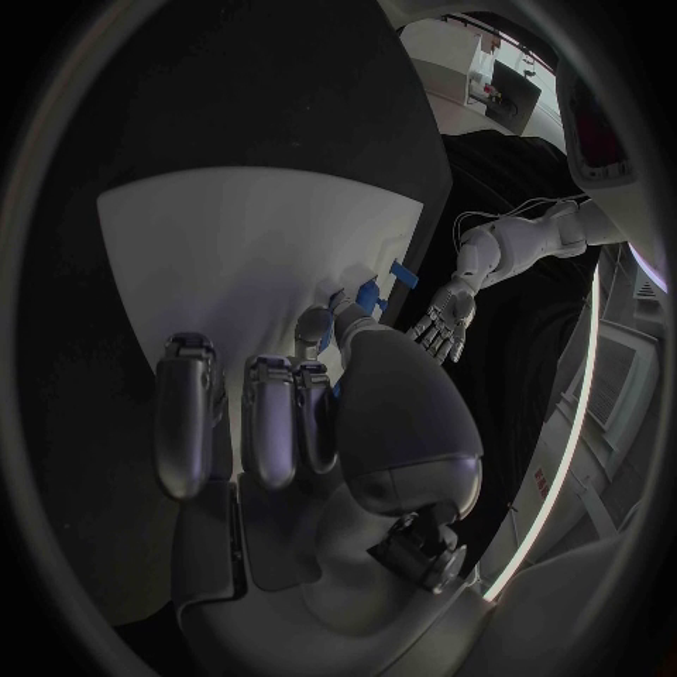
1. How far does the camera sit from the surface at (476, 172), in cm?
~85.3 cm
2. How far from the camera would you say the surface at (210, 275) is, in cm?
~7.2 cm
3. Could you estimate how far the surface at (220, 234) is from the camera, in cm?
~6.7 cm
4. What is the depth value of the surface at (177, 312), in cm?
~6.5 cm
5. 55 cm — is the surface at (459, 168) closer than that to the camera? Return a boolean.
False
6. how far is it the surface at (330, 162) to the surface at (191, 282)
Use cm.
~9.2 cm
